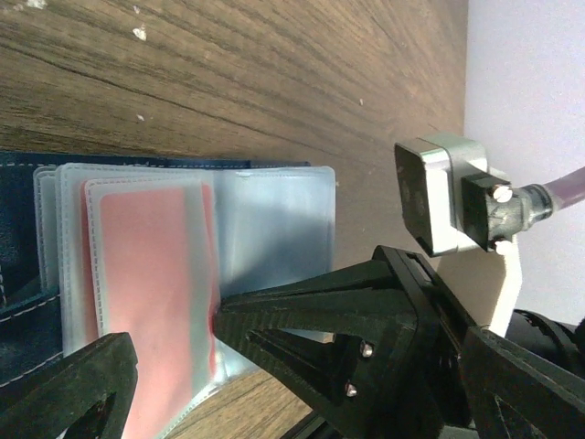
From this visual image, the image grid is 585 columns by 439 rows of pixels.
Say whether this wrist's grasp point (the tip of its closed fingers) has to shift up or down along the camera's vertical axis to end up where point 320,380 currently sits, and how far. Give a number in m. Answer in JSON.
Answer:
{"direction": "down", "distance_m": 0.035}

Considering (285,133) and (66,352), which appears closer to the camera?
(66,352)

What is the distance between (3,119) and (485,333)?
139mm

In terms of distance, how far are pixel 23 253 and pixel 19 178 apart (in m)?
0.021

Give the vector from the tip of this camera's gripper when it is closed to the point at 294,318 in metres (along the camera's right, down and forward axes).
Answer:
(-0.001, 0.004, 0.048)

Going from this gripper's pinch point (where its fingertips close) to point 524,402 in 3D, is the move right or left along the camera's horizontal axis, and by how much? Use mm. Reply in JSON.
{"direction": "right", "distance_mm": 44}

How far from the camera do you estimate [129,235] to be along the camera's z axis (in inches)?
4.49

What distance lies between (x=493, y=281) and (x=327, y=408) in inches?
3.31

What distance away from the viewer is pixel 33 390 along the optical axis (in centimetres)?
6.2

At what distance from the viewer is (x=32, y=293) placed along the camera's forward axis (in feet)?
0.333

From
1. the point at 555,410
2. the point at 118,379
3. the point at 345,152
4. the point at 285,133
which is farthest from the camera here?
the point at 345,152

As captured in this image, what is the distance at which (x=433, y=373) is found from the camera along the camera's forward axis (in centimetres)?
13.3

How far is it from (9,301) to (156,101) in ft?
0.270

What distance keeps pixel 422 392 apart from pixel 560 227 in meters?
0.629

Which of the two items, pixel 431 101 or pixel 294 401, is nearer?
pixel 294 401

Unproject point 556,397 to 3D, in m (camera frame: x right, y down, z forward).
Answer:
(0.045, 0.030, 0.061)

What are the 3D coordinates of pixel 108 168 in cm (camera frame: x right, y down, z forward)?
(-5.7, -1.6, 10.8)

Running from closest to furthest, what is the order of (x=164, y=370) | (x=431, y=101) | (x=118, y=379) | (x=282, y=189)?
(x=118, y=379) → (x=164, y=370) → (x=282, y=189) → (x=431, y=101)

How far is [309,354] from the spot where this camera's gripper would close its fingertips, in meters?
0.078

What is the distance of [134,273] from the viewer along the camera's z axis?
0.117m

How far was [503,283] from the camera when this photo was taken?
0.127 meters

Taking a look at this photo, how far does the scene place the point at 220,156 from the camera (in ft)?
0.542

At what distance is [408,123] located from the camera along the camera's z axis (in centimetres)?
38.5

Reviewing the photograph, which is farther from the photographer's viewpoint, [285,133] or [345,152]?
[345,152]

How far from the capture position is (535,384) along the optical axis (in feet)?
0.216

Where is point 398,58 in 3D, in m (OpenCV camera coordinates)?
(0.102, -0.162, 0.353)

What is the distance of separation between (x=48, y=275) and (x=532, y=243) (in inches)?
28.29
